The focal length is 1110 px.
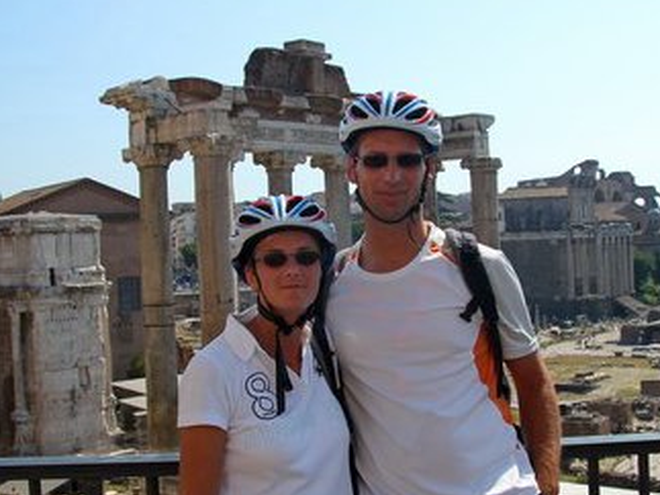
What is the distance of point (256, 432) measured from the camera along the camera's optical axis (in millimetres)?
2903

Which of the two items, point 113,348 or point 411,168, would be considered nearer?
point 411,168

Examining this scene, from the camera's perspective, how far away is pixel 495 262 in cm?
319

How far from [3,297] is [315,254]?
99.0 ft

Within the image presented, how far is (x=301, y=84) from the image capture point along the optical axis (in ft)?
54.0

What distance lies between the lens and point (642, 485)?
353 centimetres

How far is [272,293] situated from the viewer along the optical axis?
9.96ft

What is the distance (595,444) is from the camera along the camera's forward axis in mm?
3514

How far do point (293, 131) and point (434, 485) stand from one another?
1315 cm

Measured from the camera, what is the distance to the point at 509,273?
10.5ft

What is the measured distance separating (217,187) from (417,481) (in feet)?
37.8

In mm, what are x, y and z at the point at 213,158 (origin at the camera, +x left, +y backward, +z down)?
(1488, -14320, -1137)

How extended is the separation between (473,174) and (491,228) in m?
1.21

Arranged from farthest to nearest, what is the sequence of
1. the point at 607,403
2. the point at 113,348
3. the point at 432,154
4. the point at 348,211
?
the point at 113,348 > the point at 607,403 > the point at 348,211 > the point at 432,154

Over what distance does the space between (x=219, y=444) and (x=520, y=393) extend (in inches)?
37.0

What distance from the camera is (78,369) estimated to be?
31.8 m

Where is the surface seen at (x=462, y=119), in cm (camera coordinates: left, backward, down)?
(-218, -1815, -209)

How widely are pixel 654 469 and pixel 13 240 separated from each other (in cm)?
1831

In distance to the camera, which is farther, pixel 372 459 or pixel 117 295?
pixel 117 295

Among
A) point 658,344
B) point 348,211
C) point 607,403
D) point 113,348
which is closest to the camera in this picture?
point 348,211

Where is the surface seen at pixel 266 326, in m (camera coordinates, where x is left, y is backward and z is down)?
(0.17, -3.03, 0.21)

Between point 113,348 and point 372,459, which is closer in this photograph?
point 372,459

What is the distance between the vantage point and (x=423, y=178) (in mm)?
3292
